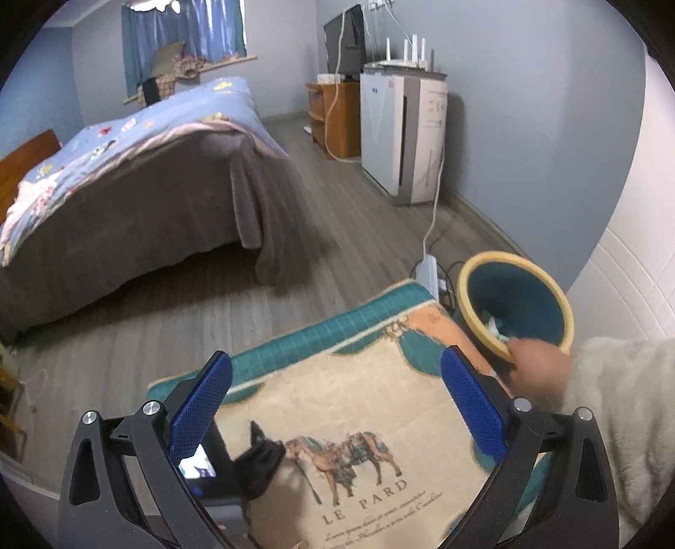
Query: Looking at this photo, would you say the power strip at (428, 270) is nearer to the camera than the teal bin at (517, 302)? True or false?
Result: false
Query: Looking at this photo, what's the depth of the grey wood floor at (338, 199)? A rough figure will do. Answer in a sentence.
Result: The grey wood floor at (338, 199) sits 114 cm from the camera.
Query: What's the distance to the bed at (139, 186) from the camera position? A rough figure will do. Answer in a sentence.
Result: Measured from the camera, the bed at (139, 186) is 52 cm away.
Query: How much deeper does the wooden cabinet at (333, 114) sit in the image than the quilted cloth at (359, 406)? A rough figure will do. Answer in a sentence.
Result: The additional distance from the camera to the wooden cabinet at (333, 114), beyond the quilted cloth at (359, 406), is 97 cm.
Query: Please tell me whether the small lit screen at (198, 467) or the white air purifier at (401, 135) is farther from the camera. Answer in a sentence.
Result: As for the small lit screen at (198, 467) and the white air purifier at (401, 135), the farther away is the white air purifier.
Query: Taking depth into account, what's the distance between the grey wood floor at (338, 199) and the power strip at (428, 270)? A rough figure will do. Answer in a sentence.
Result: Going straight from the grey wood floor at (338, 199) to the power strip at (428, 270) covers 61 cm.
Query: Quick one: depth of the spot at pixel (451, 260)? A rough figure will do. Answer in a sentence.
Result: The range from the camera to the spot at pixel (451, 260) is 83 cm.
